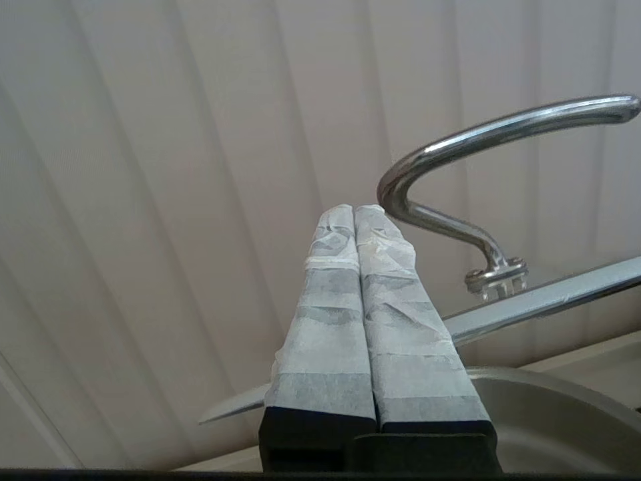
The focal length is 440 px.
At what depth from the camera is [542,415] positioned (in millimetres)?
404

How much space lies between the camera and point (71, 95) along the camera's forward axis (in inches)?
13.49

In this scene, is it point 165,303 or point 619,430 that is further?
point 165,303

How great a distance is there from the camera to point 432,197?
1.429ft

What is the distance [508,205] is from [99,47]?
1.312 ft

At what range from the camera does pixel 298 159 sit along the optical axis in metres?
0.396

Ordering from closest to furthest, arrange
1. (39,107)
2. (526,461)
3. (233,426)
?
(39,107)
(526,461)
(233,426)

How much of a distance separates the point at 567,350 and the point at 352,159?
396 millimetres

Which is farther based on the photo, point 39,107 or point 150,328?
point 150,328

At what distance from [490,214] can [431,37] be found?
18.9 centimetres

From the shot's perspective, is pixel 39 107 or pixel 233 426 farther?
pixel 233 426

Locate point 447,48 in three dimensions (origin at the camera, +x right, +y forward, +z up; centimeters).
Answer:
(10.8, 37.5, 16.4)

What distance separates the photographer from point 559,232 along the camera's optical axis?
484 millimetres

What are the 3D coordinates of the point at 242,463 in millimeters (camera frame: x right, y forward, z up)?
(-93, 508, -262)

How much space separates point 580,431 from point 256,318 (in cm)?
32.2

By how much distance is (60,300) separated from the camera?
0.418 metres

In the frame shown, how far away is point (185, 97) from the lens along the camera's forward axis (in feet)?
1.172

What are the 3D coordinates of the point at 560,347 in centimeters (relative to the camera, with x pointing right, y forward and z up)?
(31.1, 56.5, -13.9)

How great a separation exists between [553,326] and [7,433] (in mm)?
649

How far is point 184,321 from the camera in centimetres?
45.2

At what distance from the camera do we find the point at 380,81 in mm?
378

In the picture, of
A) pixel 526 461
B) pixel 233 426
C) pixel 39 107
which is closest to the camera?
pixel 39 107

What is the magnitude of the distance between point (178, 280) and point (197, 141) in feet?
0.463
